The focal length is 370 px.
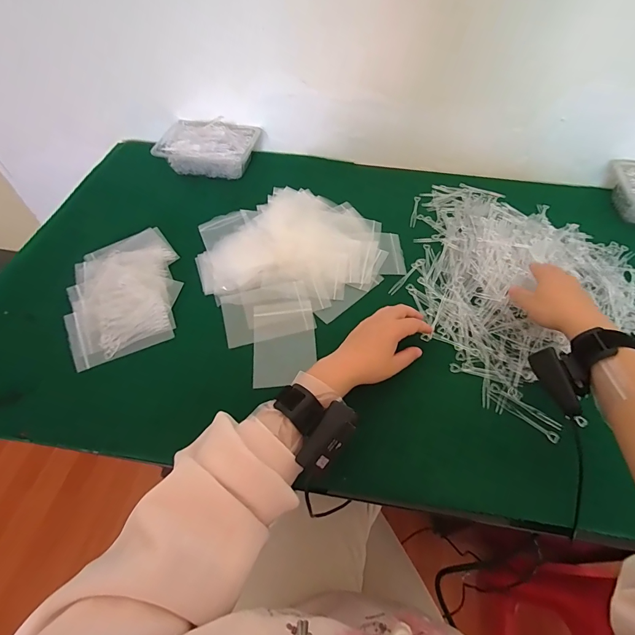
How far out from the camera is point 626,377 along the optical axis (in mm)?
320

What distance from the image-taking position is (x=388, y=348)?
1.384 feet

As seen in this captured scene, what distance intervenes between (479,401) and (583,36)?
575mm

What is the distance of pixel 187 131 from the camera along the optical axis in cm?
69.8

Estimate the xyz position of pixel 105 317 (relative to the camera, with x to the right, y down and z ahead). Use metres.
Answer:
(-0.280, -0.001, 0.501)

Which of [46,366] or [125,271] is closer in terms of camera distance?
[46,366]

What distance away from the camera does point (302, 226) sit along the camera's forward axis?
594 mm

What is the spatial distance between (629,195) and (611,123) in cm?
12.9

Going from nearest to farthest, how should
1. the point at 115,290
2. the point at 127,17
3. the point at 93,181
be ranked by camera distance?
the point at 115,290, the point at 93,181, the point at 127,17

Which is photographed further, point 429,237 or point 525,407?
point 429,237

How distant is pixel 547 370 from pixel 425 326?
140 mm

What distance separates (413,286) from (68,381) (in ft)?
1.554

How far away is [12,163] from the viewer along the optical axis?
0.952m

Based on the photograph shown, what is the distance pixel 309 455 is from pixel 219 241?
1.212ft

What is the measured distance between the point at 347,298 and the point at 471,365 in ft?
0.622

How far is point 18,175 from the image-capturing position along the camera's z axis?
978mm

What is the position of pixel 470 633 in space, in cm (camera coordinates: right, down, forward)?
(33.8, 69.4, 80.9)

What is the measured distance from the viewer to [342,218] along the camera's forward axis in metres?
0.610

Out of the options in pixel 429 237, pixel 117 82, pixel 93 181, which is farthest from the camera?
pixel 117 82

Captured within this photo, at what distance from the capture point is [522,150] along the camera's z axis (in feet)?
2.178

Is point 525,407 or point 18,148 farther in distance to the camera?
point 18,148

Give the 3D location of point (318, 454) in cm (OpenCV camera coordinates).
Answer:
(0.2, 13.1, 35.6)

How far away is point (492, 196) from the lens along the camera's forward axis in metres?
0.660
